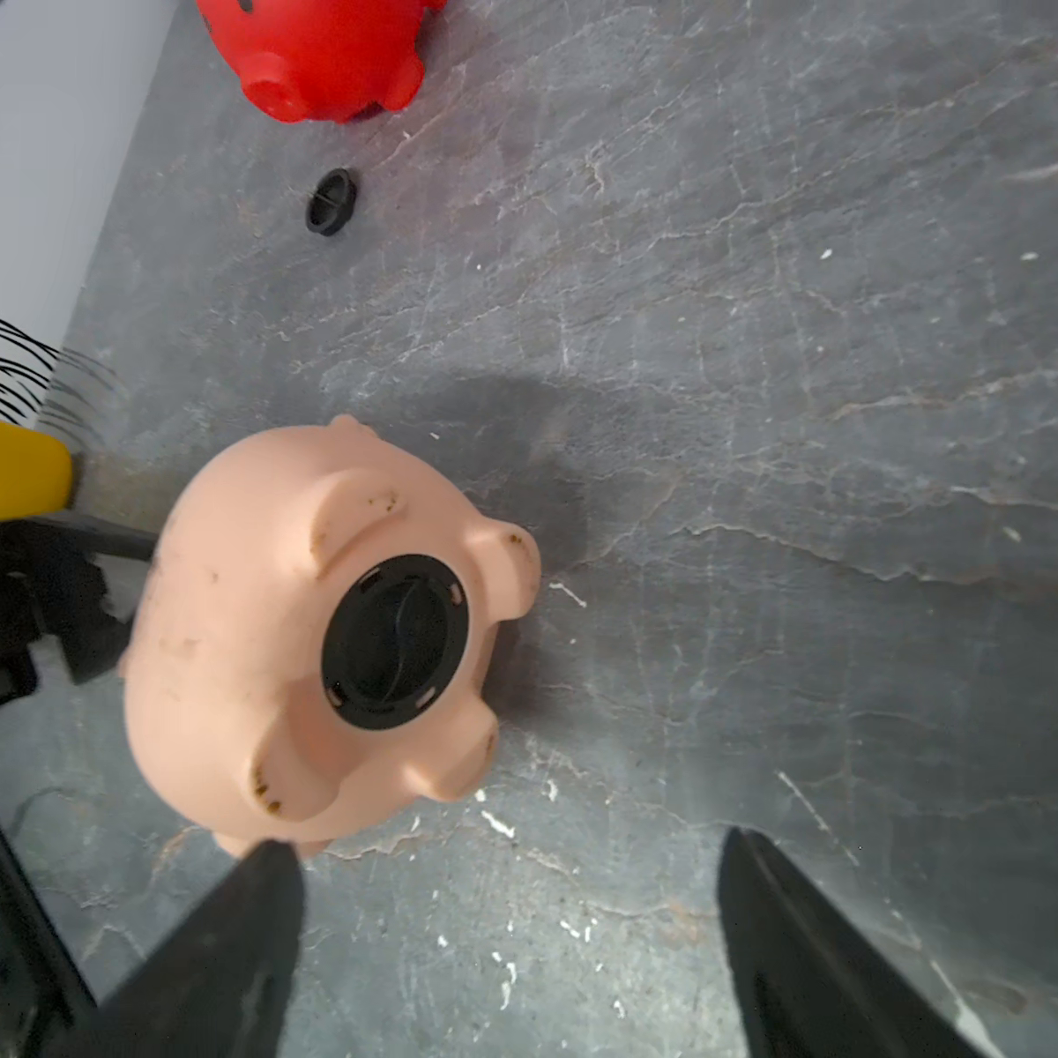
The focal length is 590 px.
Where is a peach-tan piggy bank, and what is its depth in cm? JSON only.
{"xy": [336, 582], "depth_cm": 13.6}
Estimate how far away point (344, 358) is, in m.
0.295
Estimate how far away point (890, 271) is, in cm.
16.4
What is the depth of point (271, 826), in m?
0.137
